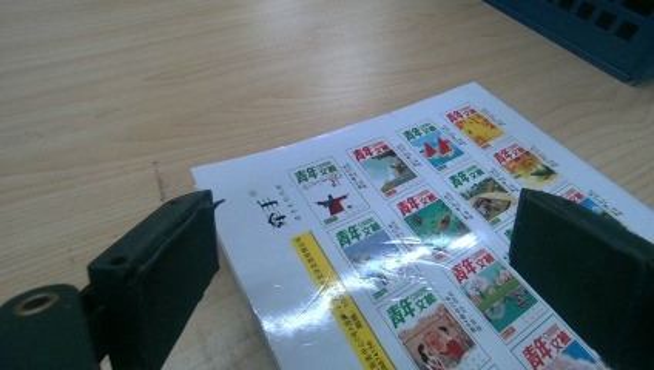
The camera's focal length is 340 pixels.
Prompt: What's the straight distance from point [440, 77] over to the magazine seen at [401, 201]? Round it.
Response: 14 cm

Prompt: Find the difference in distance from the camera, point [440, 77] versus point [341, 131]. Round it.
Response: 7 cm

Prompt: Would the magazine seen at [401, 201] be more than 11 cm from the camera in this shot? Answer yes or no.
Response: Yes

Prompt: Measure how much further back point [315, 88] is relative to point [279, 179]. Round it.
Response: 8 cm

Prompt: checking depth order, point [113, 191] or point [349, 222] nearer the camera?
Response: Point [349, 222]

